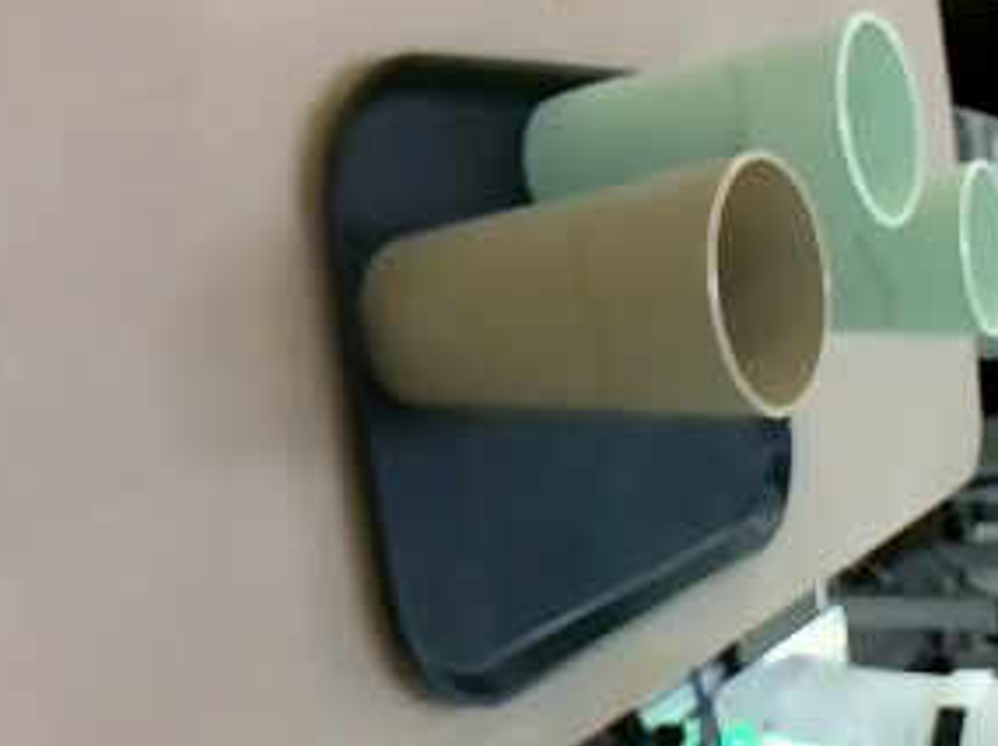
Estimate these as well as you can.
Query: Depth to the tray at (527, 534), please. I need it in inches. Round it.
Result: Roughly 22 in.
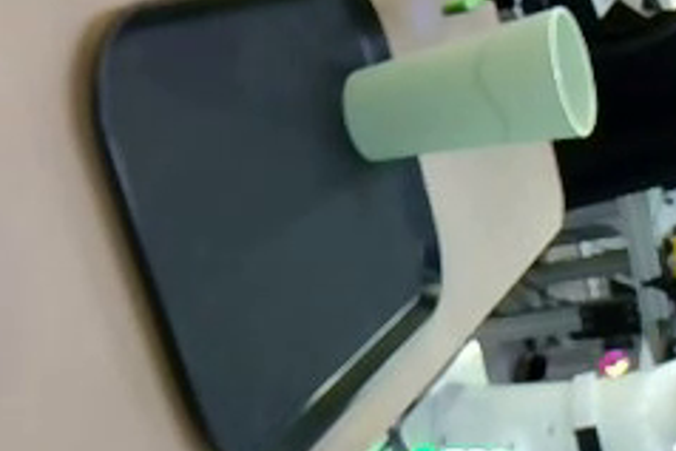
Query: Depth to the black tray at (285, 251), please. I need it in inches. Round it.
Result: Roughly 24 in.
